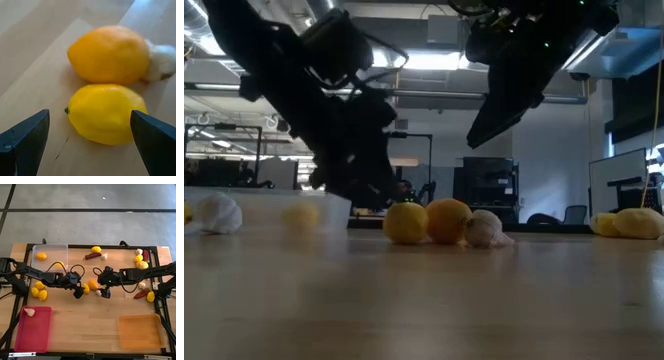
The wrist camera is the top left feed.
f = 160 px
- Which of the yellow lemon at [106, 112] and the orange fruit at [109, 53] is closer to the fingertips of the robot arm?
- the yellow lemon
